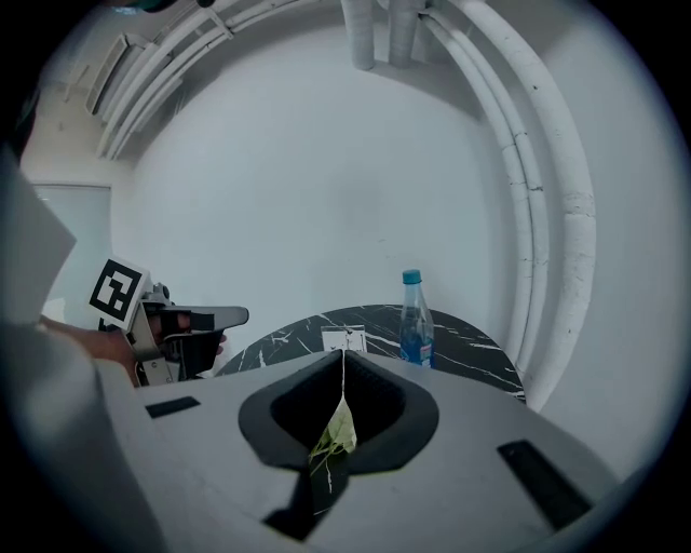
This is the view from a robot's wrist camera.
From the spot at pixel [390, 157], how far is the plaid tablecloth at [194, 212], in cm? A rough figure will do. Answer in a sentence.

I don't see the plaid tablecloth anywhere in the frame.

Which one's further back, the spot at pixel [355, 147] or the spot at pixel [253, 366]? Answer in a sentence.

Of the pair the spot at pixel [355, 147] and the spot at pixel [253, 366], the one farther out is the spot at pixel [355, 147].

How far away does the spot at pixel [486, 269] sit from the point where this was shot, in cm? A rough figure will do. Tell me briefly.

The spot at pixel [486, 269] sits 62 cm from the camera.

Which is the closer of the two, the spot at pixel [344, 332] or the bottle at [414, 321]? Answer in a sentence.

Looking at the spot at pixel [344, 332] and the bottle at [414, 321], what sits nearer the lens is the bottle at [414, 321].

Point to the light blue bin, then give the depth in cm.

I'd need a view that shows the light blue bin, and this one doesn't.

